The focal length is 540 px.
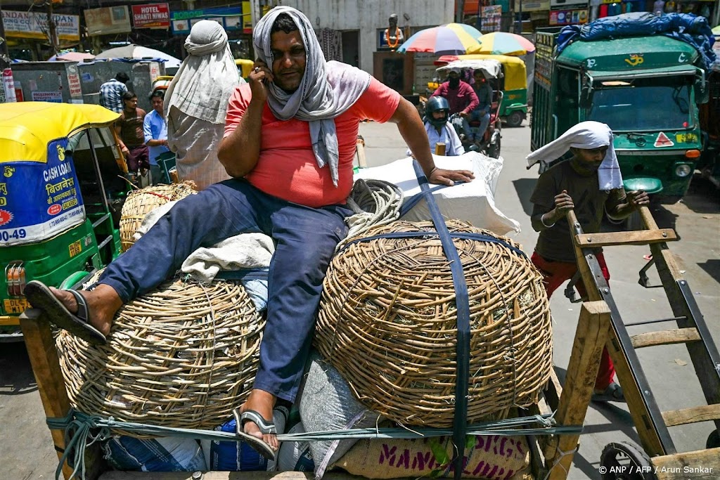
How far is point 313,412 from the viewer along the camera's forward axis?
179cm

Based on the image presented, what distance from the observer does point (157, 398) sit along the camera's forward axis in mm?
1693

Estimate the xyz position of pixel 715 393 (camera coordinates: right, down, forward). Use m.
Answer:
(1.50, 0.65, 2.26)

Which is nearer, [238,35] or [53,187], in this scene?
[53,187]

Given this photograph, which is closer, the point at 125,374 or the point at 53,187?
the point at 125,374

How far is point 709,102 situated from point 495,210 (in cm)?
841

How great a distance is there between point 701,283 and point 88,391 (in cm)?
602

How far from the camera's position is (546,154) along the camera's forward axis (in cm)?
319

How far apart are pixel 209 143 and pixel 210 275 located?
2.61 metres

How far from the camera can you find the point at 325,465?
173cm

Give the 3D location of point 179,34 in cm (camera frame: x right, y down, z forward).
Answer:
(-783, -894, 2333)

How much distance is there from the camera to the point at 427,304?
1588 millimetres

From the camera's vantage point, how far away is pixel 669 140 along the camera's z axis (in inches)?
260

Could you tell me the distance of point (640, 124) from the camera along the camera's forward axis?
6.76 metres

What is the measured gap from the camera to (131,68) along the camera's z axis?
12672mm

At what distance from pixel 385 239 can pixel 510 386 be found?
2.08 feet

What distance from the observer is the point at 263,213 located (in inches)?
86.9

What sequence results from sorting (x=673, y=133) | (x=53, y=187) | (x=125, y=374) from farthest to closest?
(x=673, y=133), (x=53, y=187), (x=125, y=374)

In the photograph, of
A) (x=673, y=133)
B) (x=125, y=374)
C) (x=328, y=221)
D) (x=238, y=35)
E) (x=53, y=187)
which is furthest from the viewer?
(x=238, y=35)

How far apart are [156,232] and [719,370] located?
232cm

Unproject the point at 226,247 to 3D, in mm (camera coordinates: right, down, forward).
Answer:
(-496, 26, 2002)

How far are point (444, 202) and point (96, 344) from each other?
1566mm

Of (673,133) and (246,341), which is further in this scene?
(673,133)
